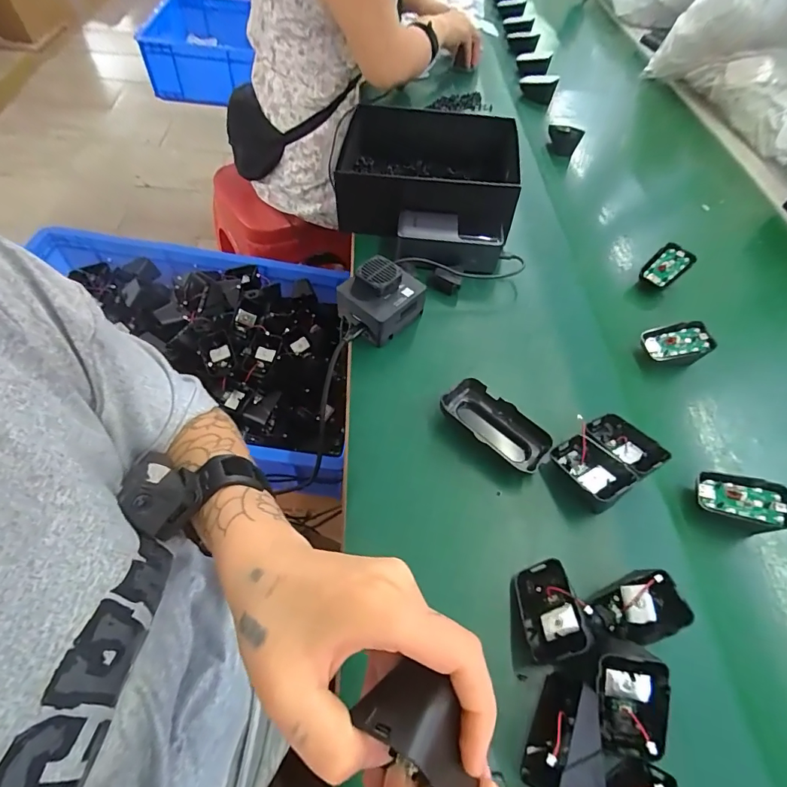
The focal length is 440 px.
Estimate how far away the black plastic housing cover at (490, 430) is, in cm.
43.5
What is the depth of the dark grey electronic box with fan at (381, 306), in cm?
49.8
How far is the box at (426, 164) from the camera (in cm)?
60.8
